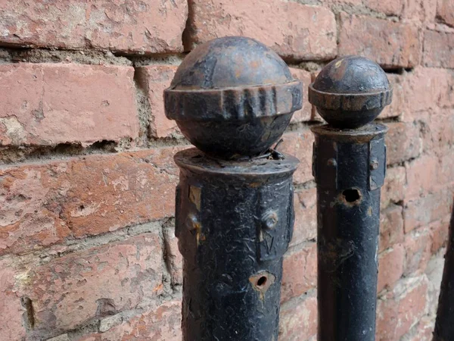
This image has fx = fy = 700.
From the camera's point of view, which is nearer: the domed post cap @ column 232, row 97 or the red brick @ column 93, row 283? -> The domed post cap.
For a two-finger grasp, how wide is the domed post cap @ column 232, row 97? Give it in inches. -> Roughly 3.9 in.
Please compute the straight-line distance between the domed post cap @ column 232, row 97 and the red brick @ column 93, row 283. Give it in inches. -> Roughly 12.5 in.
